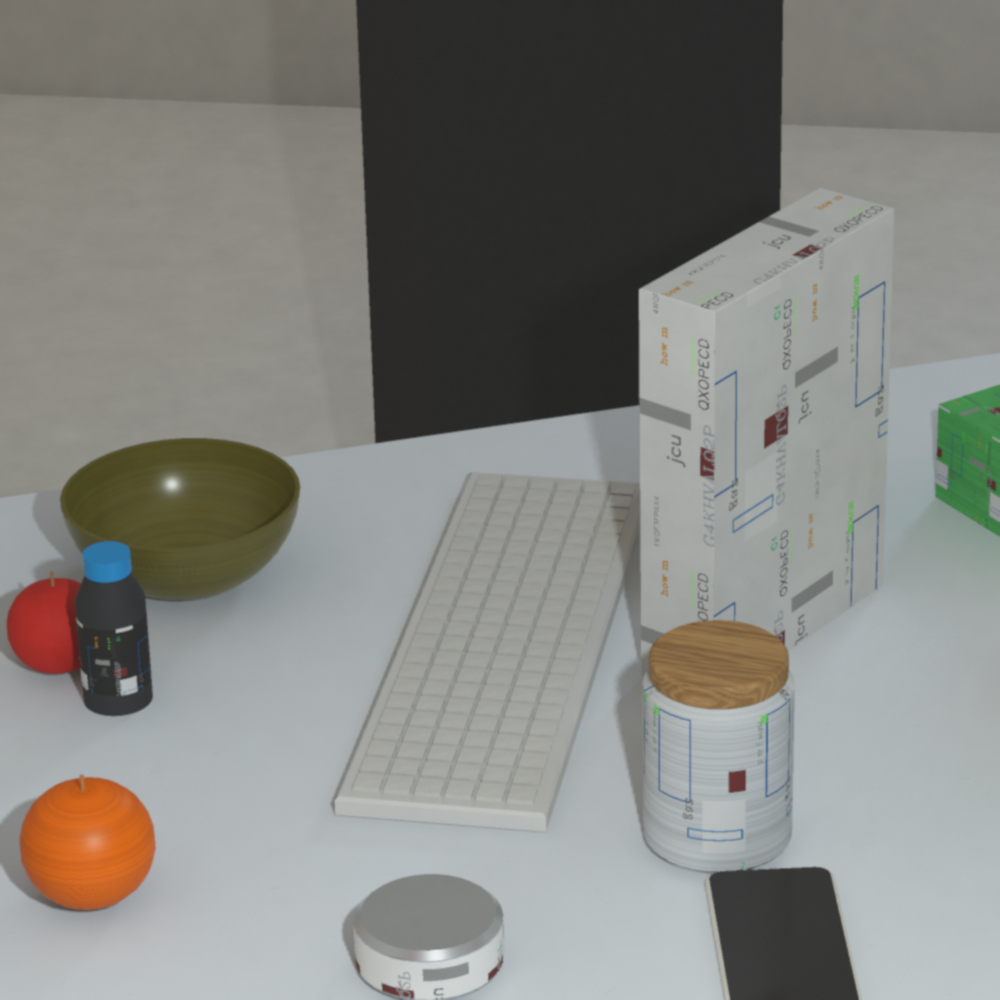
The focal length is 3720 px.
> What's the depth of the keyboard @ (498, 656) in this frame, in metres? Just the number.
2.40
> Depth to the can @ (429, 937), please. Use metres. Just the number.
2.09
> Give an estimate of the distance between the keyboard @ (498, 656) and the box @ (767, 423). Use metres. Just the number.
0.24
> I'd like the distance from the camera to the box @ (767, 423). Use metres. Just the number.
2.32
